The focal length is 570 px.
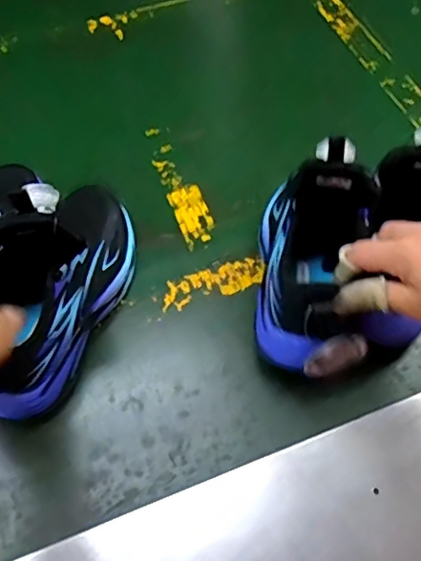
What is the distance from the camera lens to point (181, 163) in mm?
626

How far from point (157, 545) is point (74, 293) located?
7.92 inches

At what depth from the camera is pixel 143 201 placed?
0.588m

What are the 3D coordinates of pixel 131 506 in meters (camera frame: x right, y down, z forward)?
(-0.061, 0.174, 0.429)

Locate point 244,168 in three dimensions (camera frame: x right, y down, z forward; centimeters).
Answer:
(3.7, -12.1, 61.9)

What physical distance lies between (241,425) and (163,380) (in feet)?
0.254

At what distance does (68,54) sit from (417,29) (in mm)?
457

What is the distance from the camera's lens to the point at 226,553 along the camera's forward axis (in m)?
0.388

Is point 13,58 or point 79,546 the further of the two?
point 13,58

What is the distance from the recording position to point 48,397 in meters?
0.445

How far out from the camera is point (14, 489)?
43.6 centimetres

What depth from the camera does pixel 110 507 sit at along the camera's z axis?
428mm

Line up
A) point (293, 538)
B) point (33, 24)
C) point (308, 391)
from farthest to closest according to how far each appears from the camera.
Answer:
point (33, 24) > point (308, 391) > point (293, 538)

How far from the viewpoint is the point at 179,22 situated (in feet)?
2.523

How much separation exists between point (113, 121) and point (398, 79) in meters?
0.349

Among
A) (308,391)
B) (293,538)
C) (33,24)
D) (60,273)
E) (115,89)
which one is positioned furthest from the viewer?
(33,24)

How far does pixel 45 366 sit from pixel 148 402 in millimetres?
92

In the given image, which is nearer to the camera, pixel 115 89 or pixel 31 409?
pixel 31 409

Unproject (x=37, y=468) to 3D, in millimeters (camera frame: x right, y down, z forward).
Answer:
(-138, 151, 447)

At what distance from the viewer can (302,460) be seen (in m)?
0.420

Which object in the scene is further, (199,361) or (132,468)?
(199,361)

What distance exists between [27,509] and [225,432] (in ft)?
0.540

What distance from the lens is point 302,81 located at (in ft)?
2.301
